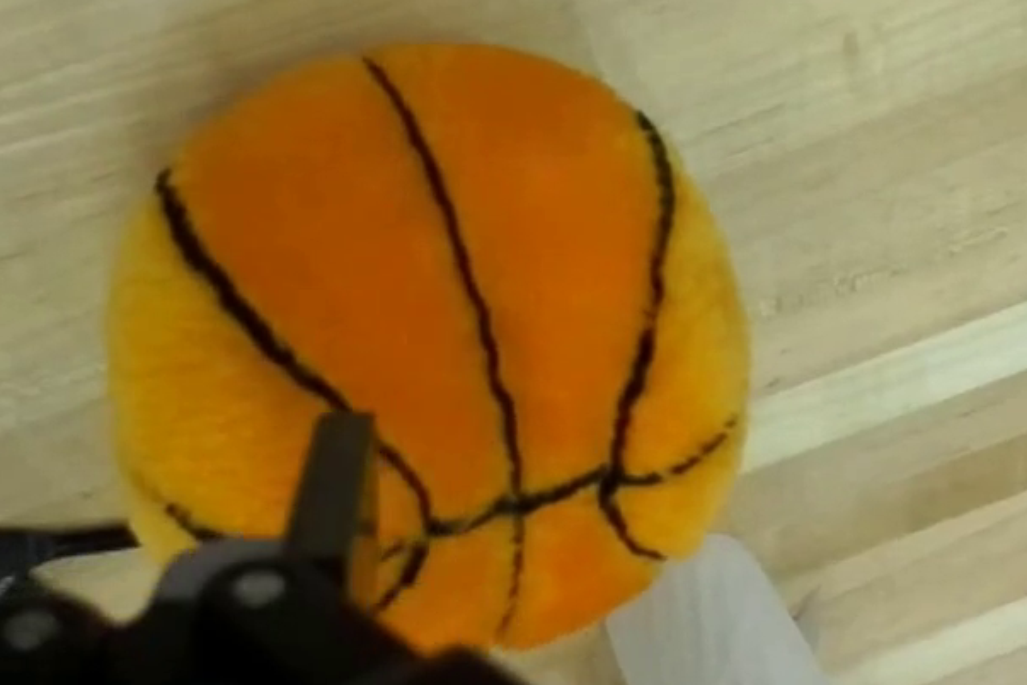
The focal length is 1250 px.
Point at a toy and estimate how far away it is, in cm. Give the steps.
Location: (424, 256)
Opposite edges: (111, 345), (746, 345)
Apparent span = 746 − 111 = 635 px
Physical span ≈ 12.4 cm
Distance from the camera = focal length × physical span / apparent span = 1250 × 12.4 / 635 = 24.4 cm
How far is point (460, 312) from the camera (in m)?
0.222
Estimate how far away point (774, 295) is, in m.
0.351
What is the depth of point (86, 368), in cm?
31.3
